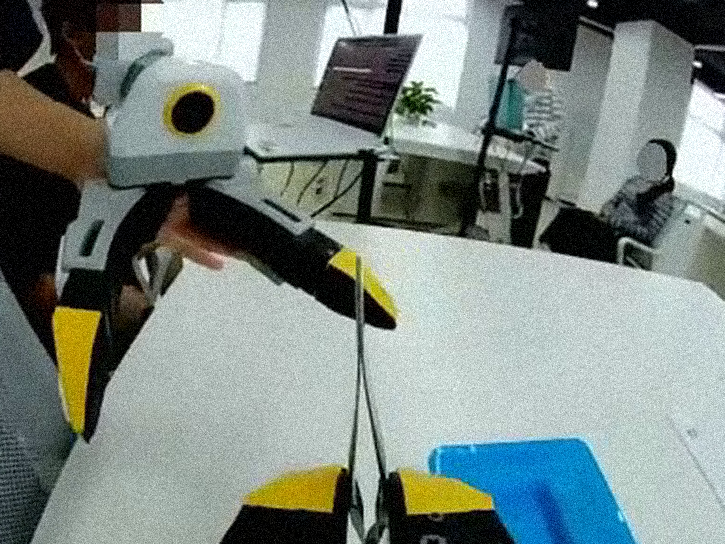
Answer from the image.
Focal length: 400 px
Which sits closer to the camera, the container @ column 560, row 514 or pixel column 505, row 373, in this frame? container @ column 560, row 514
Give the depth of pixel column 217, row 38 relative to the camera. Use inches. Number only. 146.8
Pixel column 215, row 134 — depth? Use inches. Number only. 7.3
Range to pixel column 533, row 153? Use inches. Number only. 81.4
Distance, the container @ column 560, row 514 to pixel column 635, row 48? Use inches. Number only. 179.8
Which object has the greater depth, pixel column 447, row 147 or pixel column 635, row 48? pixel column 635, row 48
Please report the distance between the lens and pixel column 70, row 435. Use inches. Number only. 9.1
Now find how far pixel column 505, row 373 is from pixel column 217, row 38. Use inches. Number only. 184.7
